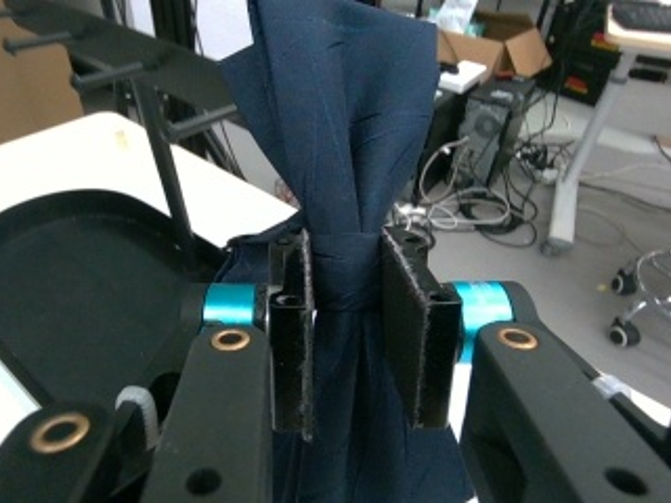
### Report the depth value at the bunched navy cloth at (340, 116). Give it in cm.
Depth: 8.1 centimetres.

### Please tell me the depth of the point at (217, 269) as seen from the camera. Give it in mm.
It's about 349 millimetres away.

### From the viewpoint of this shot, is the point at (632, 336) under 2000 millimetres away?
Yes.

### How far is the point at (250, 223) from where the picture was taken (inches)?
Estimated at 17.2 inches.

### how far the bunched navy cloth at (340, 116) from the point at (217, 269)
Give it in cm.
Roughly 28.6 centimetres.

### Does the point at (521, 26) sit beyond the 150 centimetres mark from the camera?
Yes.

